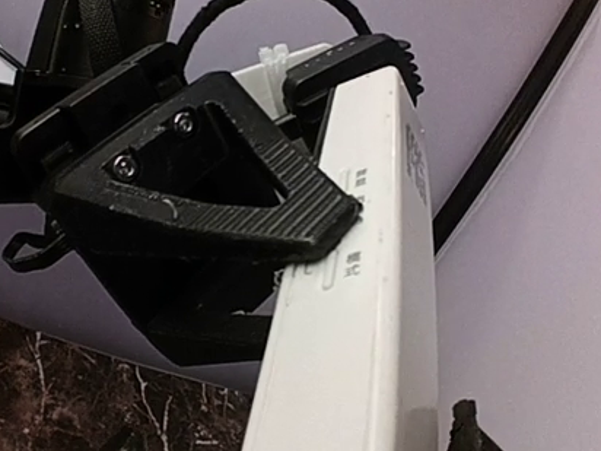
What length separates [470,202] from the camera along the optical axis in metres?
0.83

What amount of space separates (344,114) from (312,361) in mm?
80

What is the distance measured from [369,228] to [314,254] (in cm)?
1.2

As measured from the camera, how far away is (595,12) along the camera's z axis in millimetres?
726

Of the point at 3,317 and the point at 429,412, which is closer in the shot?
the point at 429,412

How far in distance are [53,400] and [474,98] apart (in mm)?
773

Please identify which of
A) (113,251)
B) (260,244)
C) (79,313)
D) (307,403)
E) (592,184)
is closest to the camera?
(307,403)

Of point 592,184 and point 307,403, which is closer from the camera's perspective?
point 307,403

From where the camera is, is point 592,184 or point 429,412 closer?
point 429,412

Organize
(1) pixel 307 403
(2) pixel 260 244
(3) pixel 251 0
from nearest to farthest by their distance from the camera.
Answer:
(1) pixel 307 403 → (2) pixel 260 244 → (3) pixel 251 0

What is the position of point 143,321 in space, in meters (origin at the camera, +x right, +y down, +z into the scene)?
(-0.051, 0.032, 0.157)

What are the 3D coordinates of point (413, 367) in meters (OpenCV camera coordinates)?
(0.020, 0.025, 0.083)

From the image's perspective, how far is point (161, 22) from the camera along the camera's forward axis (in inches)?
8.58

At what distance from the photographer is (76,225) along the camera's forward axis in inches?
5.00

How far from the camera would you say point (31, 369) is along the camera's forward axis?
1.912ft

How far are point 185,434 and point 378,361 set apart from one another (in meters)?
0.68

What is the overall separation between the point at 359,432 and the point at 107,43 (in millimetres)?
194

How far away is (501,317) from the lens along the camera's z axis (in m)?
0.70

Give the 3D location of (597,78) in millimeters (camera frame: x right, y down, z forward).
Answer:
(484, -233, 690)

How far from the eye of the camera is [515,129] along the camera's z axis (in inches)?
31.18

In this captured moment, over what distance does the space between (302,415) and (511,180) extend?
2.598ft

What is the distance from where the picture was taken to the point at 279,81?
188mm

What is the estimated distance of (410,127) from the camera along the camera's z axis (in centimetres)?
13.7
